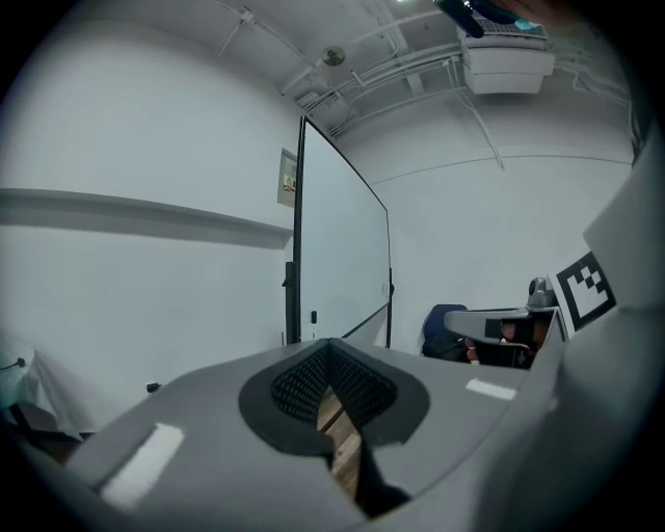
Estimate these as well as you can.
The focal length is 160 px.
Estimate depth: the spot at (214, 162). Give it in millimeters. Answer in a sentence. The depth is 737 millimeters.
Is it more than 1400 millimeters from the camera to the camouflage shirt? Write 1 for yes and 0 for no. I can't see the camouflage shirt here.
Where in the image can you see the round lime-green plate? The camera can't see the round lime-green plate from here.
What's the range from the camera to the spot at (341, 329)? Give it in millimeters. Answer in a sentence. The spot at (341, 329) sits about 638 millimeters away.
